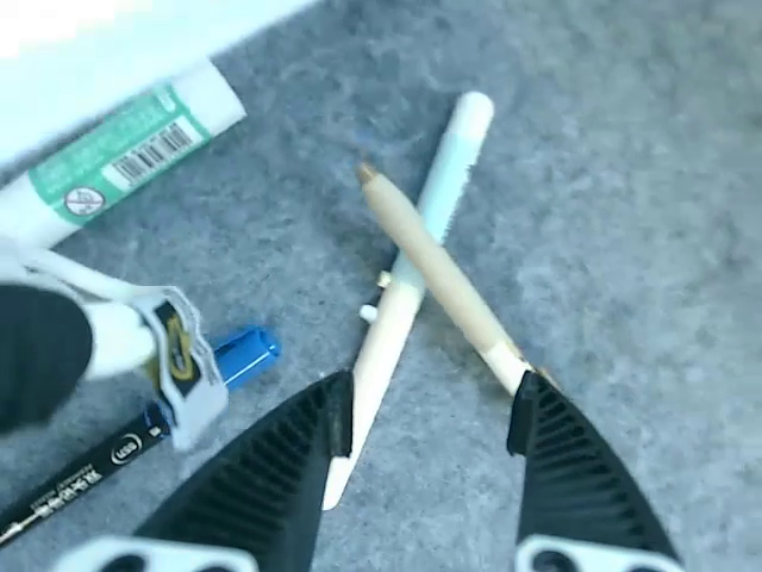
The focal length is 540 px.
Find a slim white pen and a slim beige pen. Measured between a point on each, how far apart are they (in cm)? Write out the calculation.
Slim white pen: pixel (443, 191), depth ≈ 17.2 cm
Slim beige pen: pixel (470, 309), depth ≈ 16.9 cm
Gap across the image ≈ 3.9 cm
Depth gap = 17.2 - 16.9 = 0.3 cm
Total distance = √(gap across the image² + depth gap²) = √(3.9² + 0.3²) = 3.9 cm
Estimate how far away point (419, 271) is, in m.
0.169
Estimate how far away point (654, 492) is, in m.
0.200
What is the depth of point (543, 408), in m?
0.111
